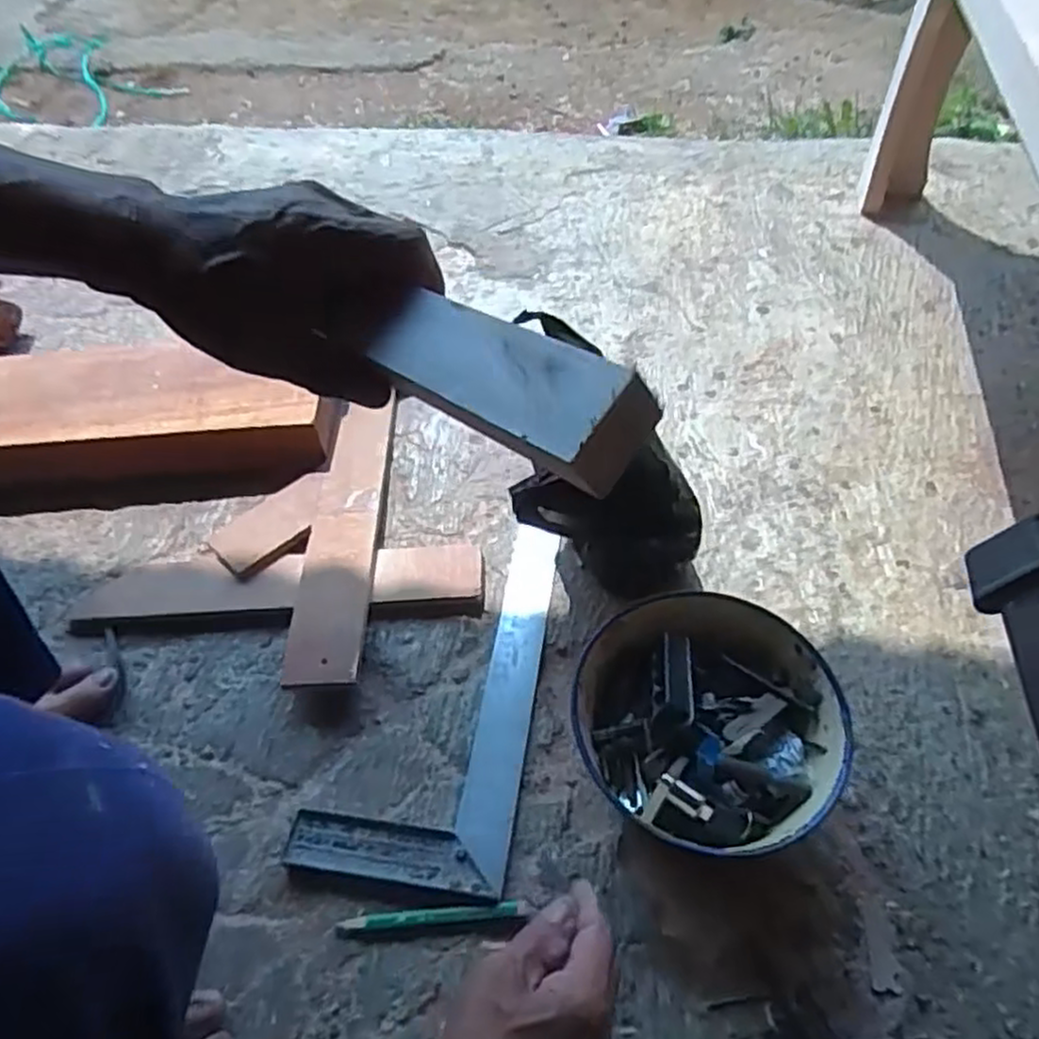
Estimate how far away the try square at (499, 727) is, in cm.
63.1
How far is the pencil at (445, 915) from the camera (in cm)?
51.5
